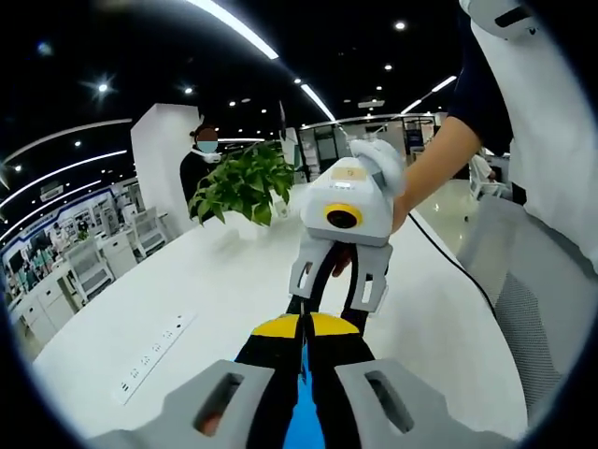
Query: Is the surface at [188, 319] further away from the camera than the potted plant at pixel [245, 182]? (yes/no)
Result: no
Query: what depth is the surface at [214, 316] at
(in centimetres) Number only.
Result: 34.1
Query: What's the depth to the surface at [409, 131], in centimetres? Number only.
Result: 490.9
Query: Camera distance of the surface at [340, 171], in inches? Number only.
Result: 5.4
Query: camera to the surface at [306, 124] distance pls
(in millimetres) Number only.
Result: 5250
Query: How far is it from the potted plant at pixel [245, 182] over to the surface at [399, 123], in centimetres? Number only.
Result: 609.1
